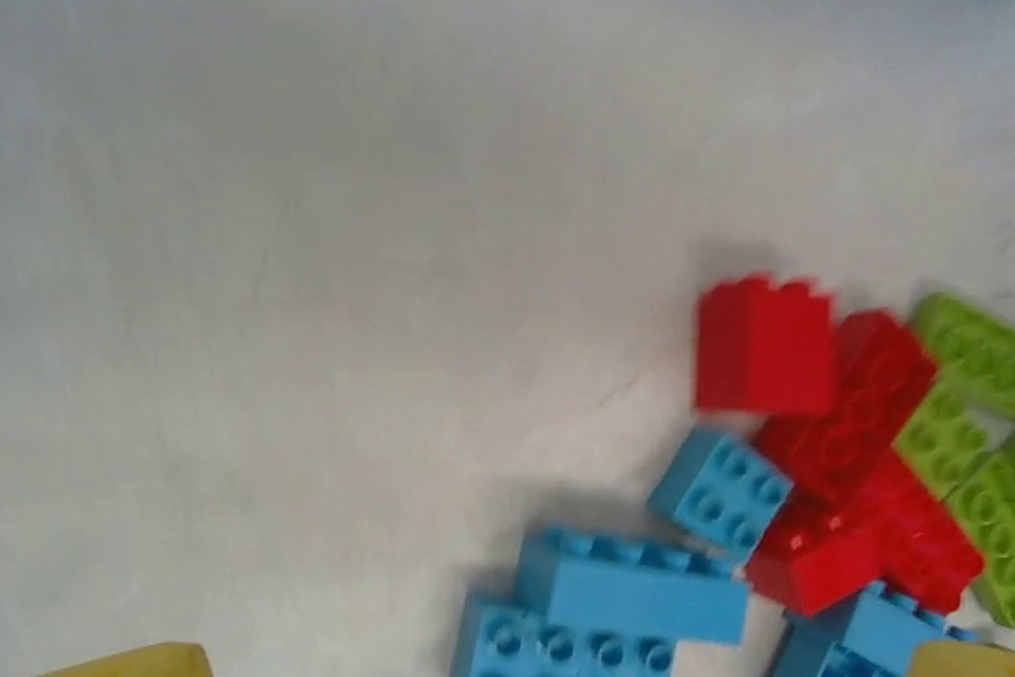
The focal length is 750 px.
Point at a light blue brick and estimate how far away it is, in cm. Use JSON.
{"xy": [583, 579], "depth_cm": 20.3}
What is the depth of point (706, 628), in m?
0.22
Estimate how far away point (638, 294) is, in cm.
24.4
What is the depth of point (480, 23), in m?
0.23
